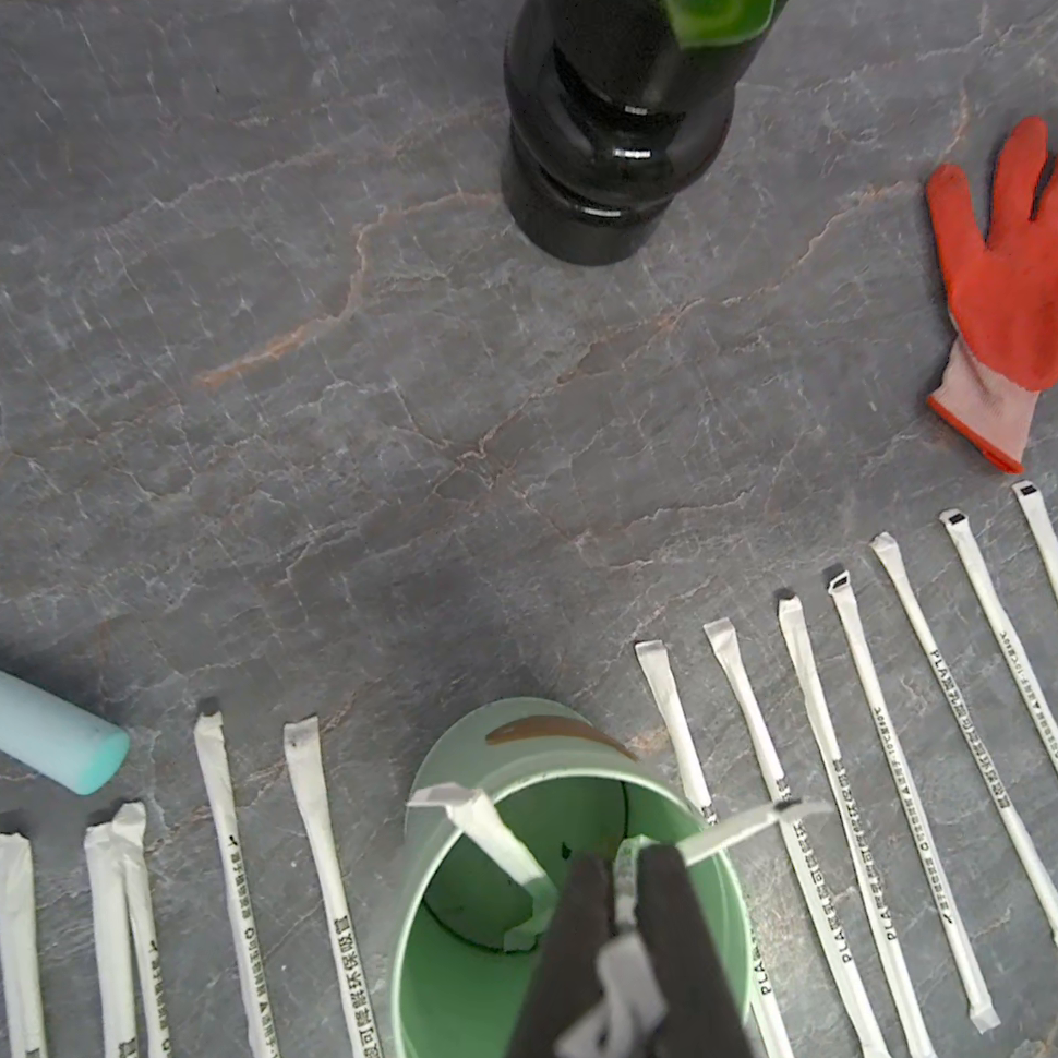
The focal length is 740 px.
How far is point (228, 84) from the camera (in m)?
0.373
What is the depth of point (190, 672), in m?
0.332
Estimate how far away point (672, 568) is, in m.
0.391
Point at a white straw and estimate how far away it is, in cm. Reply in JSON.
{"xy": [791, 603], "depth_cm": 39.7}
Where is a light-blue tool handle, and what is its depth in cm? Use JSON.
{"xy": [71, 744], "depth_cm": 28.9}
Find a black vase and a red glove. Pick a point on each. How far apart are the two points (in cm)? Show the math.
Black vase: pixel (624, 104), depth ≈ 28.4 cm
Red glove: pixel (1017, 280), depth ≈ 45.8 cm
Offset in the image plane ≈ 24.9 cm
Depth offset = 45.8 − 28.4 = 17.4 cm
Distance = √(offset in the image plane² + depth offset²) = √(24.9² + 17.4²) = 30.4 cm
